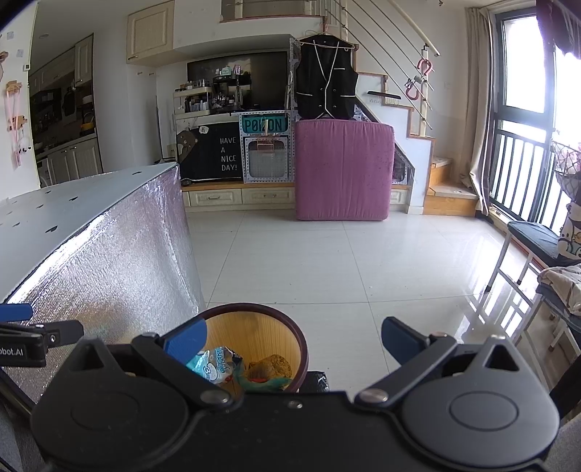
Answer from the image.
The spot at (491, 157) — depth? about 209.7 centimetres
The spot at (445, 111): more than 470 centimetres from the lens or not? no
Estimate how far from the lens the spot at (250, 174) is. about 216.9 centimetres
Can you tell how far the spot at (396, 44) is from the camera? about 157.8 centimetres
